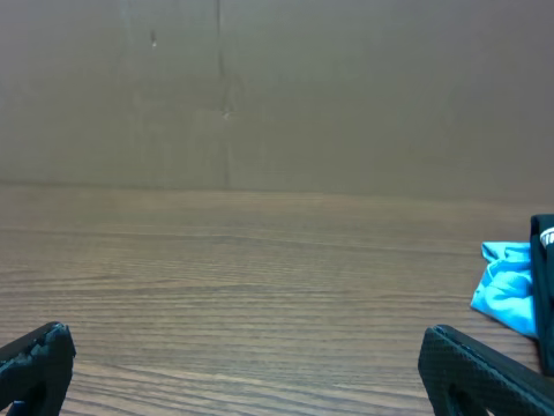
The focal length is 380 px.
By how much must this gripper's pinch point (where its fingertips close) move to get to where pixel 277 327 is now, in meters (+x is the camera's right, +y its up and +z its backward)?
(0.008, -0.079, -0.262)

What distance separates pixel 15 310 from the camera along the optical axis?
0.363 m

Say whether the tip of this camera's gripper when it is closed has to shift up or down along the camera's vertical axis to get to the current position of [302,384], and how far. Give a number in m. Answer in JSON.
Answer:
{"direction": "down", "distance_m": 0.106}

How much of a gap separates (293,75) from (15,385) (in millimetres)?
545

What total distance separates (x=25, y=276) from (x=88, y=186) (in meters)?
0.272

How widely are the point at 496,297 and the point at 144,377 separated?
1.104ft

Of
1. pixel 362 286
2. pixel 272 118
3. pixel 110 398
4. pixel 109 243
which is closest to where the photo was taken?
pixel 110 398

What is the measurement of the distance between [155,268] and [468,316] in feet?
1.106

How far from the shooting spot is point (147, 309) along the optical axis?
0.374m

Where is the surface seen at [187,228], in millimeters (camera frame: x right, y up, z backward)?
(-128, -29, -525)

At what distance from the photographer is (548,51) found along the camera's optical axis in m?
0.523

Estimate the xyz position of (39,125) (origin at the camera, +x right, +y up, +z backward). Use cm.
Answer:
(-41.1, 14.3, -61.3)

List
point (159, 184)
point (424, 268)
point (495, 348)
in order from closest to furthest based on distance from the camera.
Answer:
point (495, 348) → point (424, 268) → point (159, 184)

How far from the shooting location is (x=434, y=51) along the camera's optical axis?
53.2cm

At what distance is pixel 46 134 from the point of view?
24.41 inches

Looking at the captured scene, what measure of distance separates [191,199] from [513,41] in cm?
50.9

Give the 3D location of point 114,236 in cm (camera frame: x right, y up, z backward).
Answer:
(-22.5, -3.9, -50.1)

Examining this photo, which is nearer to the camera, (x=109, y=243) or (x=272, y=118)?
(x=109, y=243)

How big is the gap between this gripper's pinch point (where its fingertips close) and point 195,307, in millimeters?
301

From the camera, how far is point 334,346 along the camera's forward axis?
339 mm

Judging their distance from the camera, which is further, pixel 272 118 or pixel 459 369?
pixel 272 118

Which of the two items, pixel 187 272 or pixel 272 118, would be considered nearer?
pixel 187 272

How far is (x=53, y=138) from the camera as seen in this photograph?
622 mm

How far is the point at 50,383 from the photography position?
0.081 metres

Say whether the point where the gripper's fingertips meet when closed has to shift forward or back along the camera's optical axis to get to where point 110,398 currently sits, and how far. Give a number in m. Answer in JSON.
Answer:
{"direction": "forward", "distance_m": 0.187}

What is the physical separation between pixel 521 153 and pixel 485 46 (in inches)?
6.68

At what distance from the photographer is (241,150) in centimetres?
61.3
